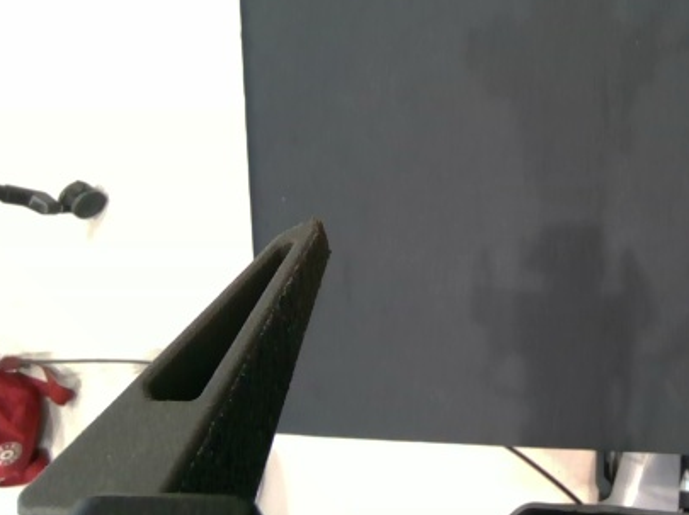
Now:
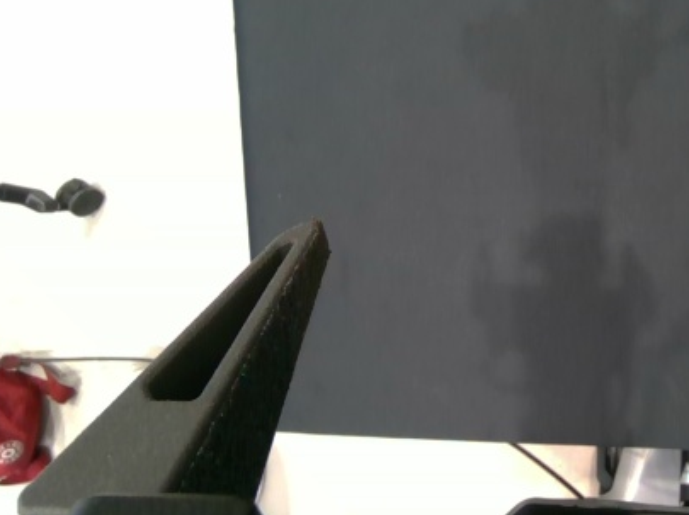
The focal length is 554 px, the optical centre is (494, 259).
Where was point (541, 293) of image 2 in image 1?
[542, 297]
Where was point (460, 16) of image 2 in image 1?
[463, 22]
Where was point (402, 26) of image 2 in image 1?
[406, 32]
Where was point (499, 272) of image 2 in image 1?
[500, 277]
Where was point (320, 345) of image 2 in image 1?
[321, 348]
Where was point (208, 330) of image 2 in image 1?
on the gripper
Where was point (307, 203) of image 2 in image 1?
[309, 206]
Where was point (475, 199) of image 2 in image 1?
[477, 204]
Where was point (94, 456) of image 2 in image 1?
on the gripper
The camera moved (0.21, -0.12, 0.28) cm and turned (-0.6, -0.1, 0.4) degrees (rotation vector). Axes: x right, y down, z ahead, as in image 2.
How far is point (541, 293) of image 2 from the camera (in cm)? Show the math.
Same point in image 1: (542, 297)
Lens distortion: small
Corrected for the turn = (542, 297) rotated by (0.6, 0.1, -0.4) degrees = (543, 291)
Disparity in x = 543 − 541 = 2 px, too small to triangulate
Depth ≈ 43.7 cm
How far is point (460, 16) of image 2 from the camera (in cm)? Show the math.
Same point in image 1: (463, 22)
Lens distortion: small
Corrected for the turn = (463, 22) rotated by (0.6, 0.1, -0.4) degrees = (462, 15)
Disparity in x = 462 − 460 = 2 px, too small to triangulate
Depth ≈ 42.6 cm
